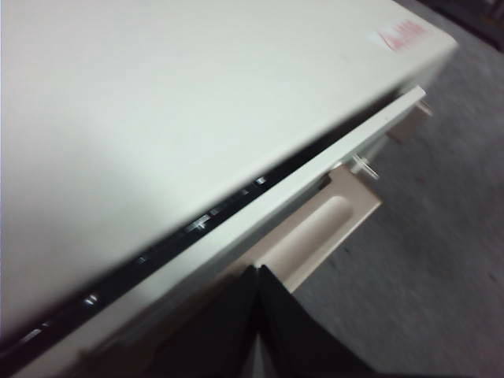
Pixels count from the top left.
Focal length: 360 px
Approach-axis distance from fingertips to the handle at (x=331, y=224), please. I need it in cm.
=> 2.1
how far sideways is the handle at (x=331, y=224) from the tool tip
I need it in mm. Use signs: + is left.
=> -28
